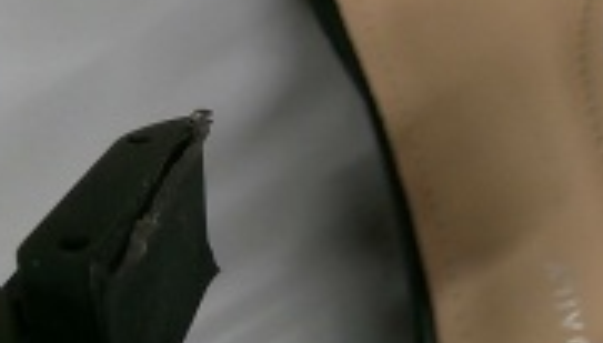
Query: Let me know whether the spot at (x=304, y=301) is farther from the camera than 0.4 m. Return JSON.
Result: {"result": false}
Query: Let me know whether the spot at (x=258, y=78) is farther from the camera than 0.06 m. Return JSON.
Result: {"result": true}
Query: Let me know whether the spot at (x=341, y=341) is farther from the camera than 0.1 m. Return JSON.
Result: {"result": true}
Query: Let me know whether the spot at (x=464, y=58) is farther from the camera than 0.3 m. Return JSON.
Result: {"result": false}
Query: Let me know whether the spot at (x=444, y=181) is farther from the camera than 0.2 m. Return JSON.
Result: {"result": false}
Query: Let me know whether the spot at (x=531, y=338) is farther from the camera than 0.05 m. Return JSON.
Result: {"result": true}
Query: What is the depth value of the spot at (x=164, y=301)? Answer in meters. Return JSON.
Result: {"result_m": 0.084}
Query: What's the 3D distance the spot at (x=258, y=78) to the spot at (x=531, y=338)? Answer in meters. Return JSON.
Result: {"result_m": 0.077}
